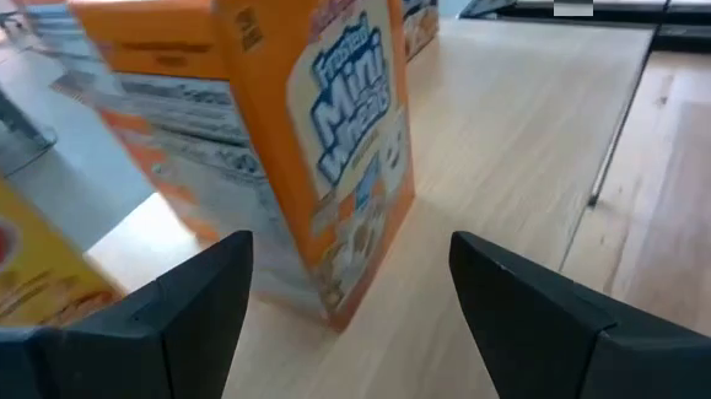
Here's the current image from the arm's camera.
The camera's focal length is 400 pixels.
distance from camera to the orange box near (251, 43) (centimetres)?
Roughly 7.4 cm.
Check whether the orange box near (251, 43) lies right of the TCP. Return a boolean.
False
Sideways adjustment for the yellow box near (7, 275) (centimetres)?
10.2 cm left.
